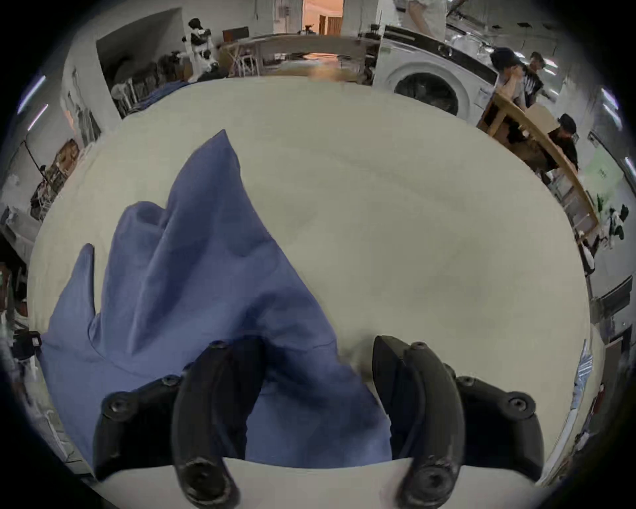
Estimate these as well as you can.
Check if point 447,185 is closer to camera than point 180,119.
Yes.
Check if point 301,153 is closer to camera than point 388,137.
Yes.
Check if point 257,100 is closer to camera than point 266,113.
No.
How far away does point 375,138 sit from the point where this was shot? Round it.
21 cm.
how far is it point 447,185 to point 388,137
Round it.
10 cm.
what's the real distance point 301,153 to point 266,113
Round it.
15 cm.
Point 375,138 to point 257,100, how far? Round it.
25 cm.
